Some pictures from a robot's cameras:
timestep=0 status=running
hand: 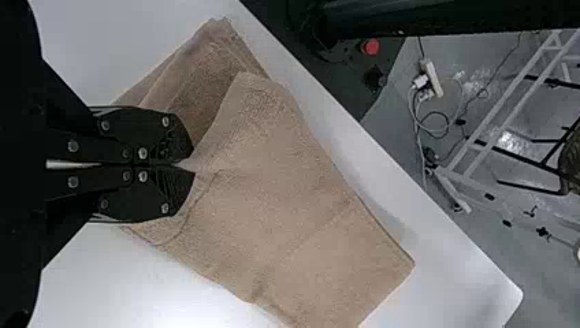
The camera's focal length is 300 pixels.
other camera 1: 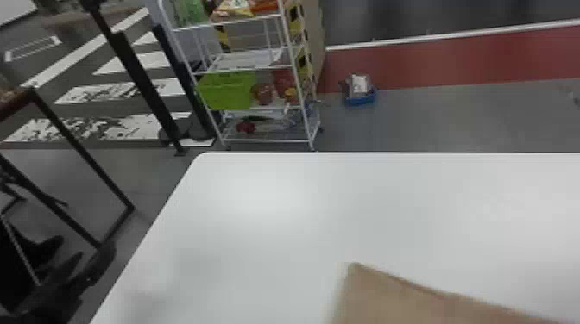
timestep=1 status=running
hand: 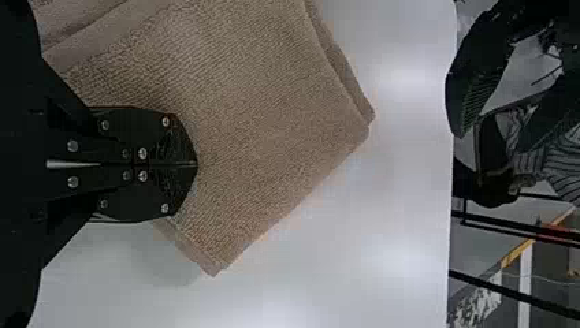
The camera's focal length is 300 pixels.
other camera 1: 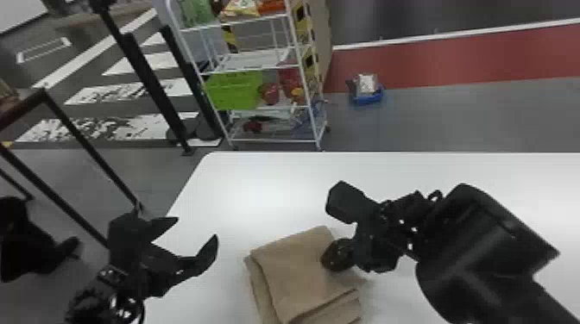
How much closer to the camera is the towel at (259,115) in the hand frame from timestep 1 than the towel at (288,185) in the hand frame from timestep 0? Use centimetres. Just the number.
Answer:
6.4
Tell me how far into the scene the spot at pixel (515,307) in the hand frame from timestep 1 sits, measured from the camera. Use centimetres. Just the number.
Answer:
377.7
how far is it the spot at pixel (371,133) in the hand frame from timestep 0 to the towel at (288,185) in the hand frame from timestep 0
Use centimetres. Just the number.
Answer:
118.7
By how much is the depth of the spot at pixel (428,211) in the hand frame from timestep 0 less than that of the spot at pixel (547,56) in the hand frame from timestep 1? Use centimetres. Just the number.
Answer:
380.8
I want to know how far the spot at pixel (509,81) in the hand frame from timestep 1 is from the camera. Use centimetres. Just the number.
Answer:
328.3
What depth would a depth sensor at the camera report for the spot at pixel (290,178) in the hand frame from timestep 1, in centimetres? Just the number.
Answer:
25.1
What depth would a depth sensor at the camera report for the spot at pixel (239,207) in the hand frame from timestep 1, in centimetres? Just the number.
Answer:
22.5
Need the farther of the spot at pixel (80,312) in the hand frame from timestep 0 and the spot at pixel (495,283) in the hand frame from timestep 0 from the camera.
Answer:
spot at pixel (495,283) in the hand frame from timestep 0
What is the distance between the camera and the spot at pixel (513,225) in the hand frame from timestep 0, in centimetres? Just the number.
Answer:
139.6
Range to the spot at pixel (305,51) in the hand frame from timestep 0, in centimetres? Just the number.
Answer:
77.3
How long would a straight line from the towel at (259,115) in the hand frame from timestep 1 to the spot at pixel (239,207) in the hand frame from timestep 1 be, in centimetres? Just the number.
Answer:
7.2
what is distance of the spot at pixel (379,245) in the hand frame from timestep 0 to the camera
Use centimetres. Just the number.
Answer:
37.6
